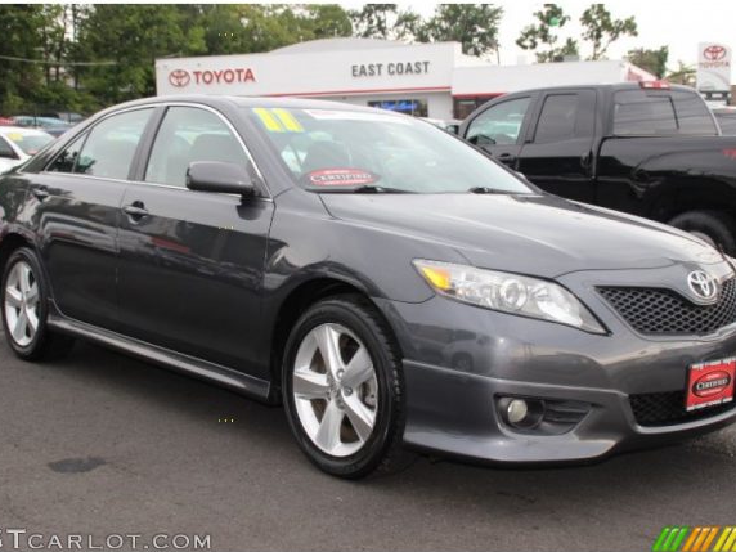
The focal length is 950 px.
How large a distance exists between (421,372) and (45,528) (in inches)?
57.6

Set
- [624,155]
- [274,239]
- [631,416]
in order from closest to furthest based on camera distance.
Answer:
[631,416] < [274,239] < [624,155]

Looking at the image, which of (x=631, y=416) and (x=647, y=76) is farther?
(x=647, y=76)

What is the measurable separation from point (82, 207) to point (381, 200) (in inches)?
78.0

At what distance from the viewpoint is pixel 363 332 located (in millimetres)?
3709

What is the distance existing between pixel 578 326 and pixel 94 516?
1.91 m

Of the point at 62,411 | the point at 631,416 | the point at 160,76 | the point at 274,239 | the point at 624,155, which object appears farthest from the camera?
the point at 160,76

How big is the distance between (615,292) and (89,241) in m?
2.98

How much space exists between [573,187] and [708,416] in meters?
4.96

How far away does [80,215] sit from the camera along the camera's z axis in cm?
534

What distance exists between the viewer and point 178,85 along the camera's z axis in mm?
48416

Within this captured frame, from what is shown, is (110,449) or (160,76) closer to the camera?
(110,449)

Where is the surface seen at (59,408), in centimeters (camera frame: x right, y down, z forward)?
(-160, 69, 497)

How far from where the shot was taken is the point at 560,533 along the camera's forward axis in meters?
3.41

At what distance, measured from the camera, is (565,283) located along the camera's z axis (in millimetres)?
3510

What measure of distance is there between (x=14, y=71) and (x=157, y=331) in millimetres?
56387

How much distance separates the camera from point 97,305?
5.22 meters

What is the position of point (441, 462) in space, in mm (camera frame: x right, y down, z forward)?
(321, 810, 4137)

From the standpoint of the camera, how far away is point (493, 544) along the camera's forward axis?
3.31 m

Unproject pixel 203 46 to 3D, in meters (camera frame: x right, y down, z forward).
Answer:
(-12.31, -17.19, 71.73)

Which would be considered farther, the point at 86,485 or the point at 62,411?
the point at 62,411

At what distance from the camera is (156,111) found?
519 centimetres

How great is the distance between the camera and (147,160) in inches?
201
